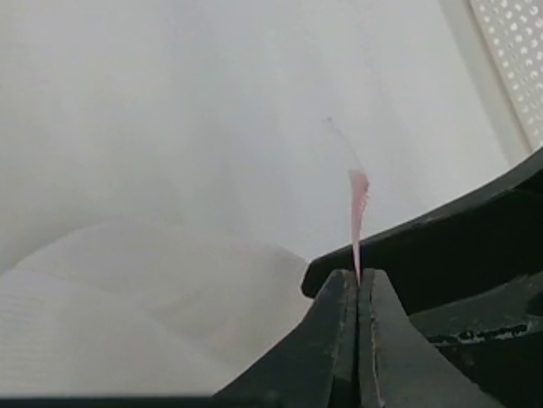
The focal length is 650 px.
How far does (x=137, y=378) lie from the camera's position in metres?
0.327

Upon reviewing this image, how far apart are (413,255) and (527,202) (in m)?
0.039

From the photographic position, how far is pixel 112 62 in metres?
0.368

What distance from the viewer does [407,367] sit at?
8.7cm

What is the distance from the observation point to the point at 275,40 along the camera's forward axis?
439mm

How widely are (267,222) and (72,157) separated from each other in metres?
0.115

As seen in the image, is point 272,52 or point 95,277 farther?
point 272,52

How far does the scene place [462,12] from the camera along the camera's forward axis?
1.889 feet

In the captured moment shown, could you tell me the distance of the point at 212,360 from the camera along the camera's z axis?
0.349m

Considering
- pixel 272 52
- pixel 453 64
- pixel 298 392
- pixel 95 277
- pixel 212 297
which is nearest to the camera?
pixel 298 392

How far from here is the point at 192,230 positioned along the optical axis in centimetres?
36.1

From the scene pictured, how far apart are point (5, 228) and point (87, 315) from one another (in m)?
0.054

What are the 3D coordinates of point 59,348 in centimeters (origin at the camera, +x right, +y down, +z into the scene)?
(-9.6, 6.6, 31.0)

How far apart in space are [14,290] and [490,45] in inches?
17.56

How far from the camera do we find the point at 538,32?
514mm

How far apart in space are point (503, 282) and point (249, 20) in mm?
286

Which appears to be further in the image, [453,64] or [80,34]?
[453,64]

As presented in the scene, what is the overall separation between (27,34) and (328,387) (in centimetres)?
31.5

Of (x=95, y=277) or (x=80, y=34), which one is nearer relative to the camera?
(x=95, y=277)

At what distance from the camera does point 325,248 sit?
0.407m

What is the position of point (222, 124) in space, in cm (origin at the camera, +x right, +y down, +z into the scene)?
(-2.8, -4.8, 39.5)

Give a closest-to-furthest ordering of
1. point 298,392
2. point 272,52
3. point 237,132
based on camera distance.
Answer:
point 298,392 → point 237,132 → point 272,52

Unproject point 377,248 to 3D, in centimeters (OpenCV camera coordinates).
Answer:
(3.4, 1.4, 20.5)
